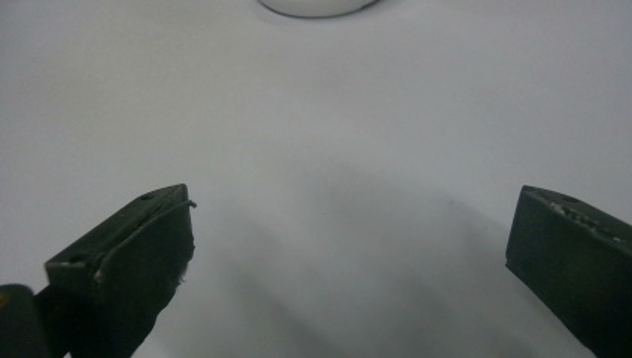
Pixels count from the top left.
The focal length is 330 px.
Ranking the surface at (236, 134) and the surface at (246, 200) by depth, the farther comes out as the surface at (236, 134).
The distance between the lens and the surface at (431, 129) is 16.7 cm.
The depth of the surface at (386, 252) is 13.3 cm.
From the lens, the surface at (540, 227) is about 7.8 cm away.
